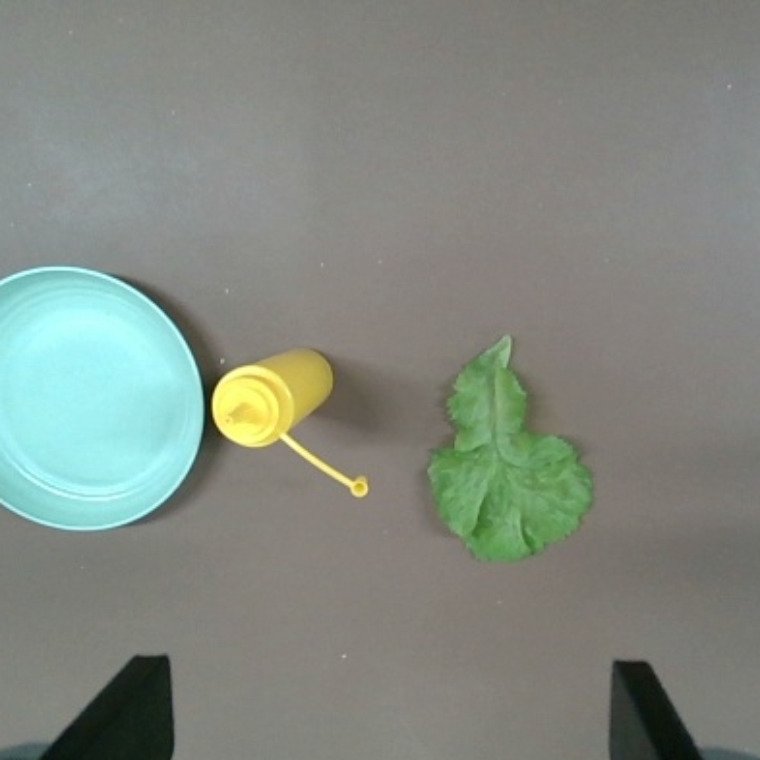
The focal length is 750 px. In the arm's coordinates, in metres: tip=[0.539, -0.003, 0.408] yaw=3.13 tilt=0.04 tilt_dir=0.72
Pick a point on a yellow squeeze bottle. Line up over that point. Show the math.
Yellow squeeze bottle: pixel (260, 401)
Where the gripper would land: (444, 407)
Offset right in the picture ≈ -0.098 m
Offset up in the picture ≈ 0.027 m
Picture right, in the arm's axes = (cos(yaw), sin(yaw)) = (cos(3.13), sin(3.13)) = (-1.000, 0.012)
Picture up, in the arm's axes = (-sin(yaw), cos(yaw)) = (-0.012, -1.000)
Move = offset right * picture right + offset up * picture up = -0.098 * (-1.000, 0.012) + 0.027 * (-0.012, -1.000) = (0.098, -0.028) m
Target = tip + move = (0.539, -0.003) + (0.098, -0.028) = (0.637, -0.031) m
Length of the move = sqrt(0.098^2 + (-0.028)^2) = 0.102 m
Lined up already (within 0.02 m)? 0.102 >= 0.02, so no
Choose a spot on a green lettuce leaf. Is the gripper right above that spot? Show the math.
Green lettuce leaf: pixel (513, 488)
Where the gripper would land: (444, 407)
Offset right in the picture ≈ 0.051 m
Offset up in the picture ≈ -0.060 m
Picture right, in the arm's axes = (cos(yaw), sin(yaw)) = (cos(3.13), sin(3.13)) = (-1.000, 0.012)
Picture up, in the arm's axes = (-sin(yaw), cos(yaw)) = (-0.012, -1.000)
Move = offset right * picture right + offset up * picture up = 0.051 * (-1.000, 0.012) + (-0.060) * (-0.012, -1.000) = (-0.050, 0.061) m
Target = tip + move = (0.539, -0.003) + (-0.050, 0.061) = (0.489, 0.058) m
Length of the move = sqrt((-0.050)^2 + 0.061^2) = 0.079 m
Lined up (within 0.02 m)? 0.079 >= 0.02, so no
